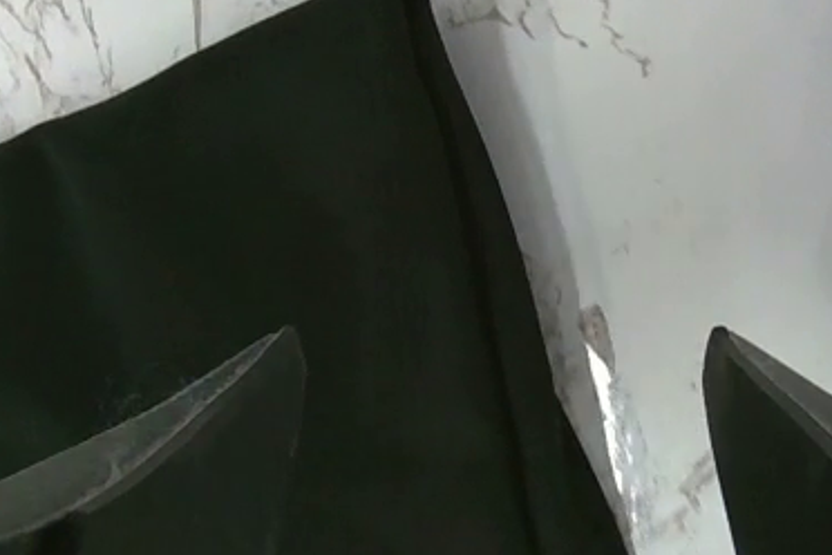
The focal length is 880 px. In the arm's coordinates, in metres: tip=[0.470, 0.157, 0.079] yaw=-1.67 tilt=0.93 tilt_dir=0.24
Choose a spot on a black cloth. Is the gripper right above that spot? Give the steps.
Black cloth: pixel (7, 298)
Spot straight below the gripper: (607, 322)
Gap right in the picture ≈ -0.189 m
Gap up in the picture ≈ 0.001 m
Picture right, in the arm's axes = (cos(yaw), sin(yaw)) = (cos(-1.67), sin(-1.67)) = (-0.099, -0.995)
Picture up, in the arm's axes = (-sin(yaw), cos(yaw)) = (0.995, -0.099)
Move = gap right · picture right + gap up · picture up = -0.189 · (-0.099, -0.995) + 0.001 · (0.995, -0.099) = (0.020, 0.188) m
Target = tip + move = (0.470, 0.157) + (0.020, 0.188) = (0.490, 0.345) m
Distance to move = √(0.020² + 0.188²) = 0.189 m
Lined up (within 0.02 m)? 0.189 ≥ 0.02, so no
